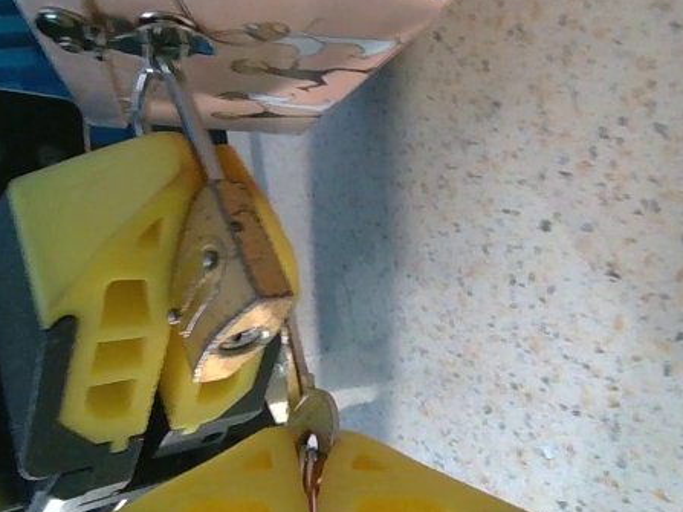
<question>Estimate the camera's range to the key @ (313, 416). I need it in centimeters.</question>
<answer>~9.1 centimeters</answer>
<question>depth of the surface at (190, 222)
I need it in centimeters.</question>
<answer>~10.7 centimeters</answer>
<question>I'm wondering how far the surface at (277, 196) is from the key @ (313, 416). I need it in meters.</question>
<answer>~0.388 meters</answer>
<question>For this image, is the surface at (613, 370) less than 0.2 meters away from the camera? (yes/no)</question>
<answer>yes</answer>
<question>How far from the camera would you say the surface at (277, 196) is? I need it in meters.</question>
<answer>~0.470 meters</answer>
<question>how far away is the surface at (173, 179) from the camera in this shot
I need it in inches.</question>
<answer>~4.2 inches</answer>
